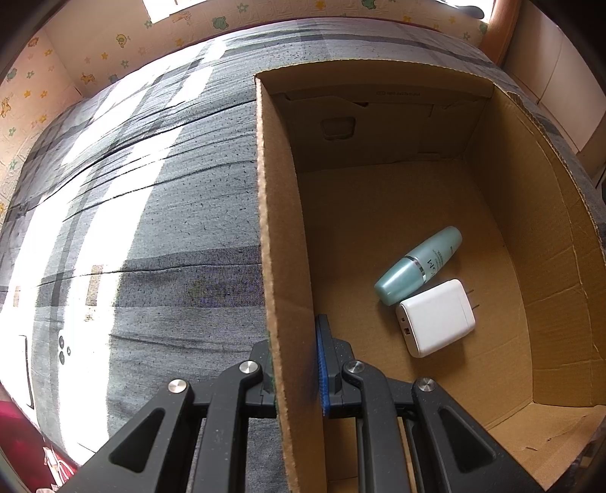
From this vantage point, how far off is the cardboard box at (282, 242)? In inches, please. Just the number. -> 3.4
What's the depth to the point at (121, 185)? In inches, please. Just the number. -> 10.3
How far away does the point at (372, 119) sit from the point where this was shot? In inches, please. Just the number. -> 6.5
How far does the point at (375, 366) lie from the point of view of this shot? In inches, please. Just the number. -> 6.0
